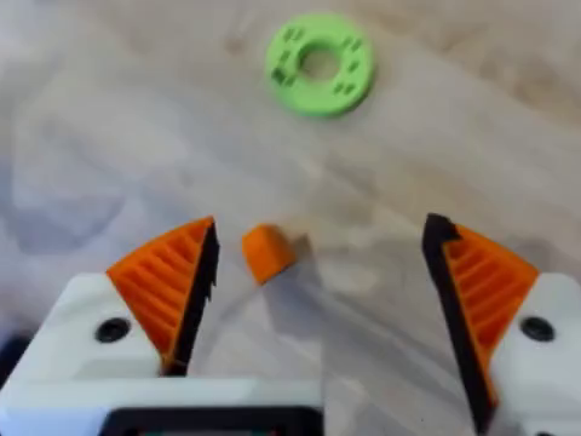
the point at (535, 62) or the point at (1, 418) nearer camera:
The point at (1, 418).
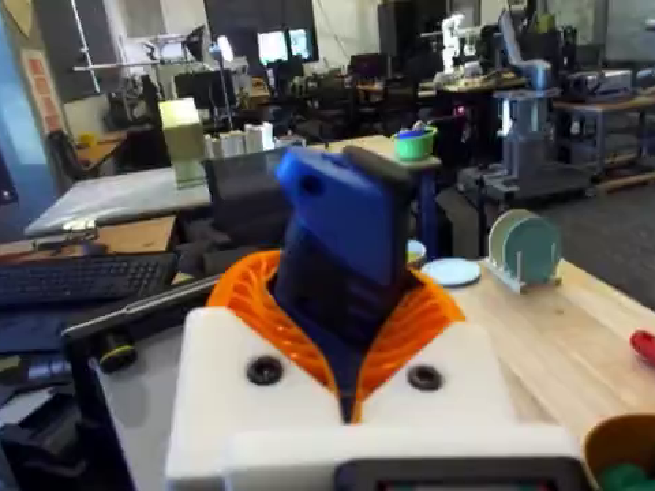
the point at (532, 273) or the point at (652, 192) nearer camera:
The point at (532, 273).
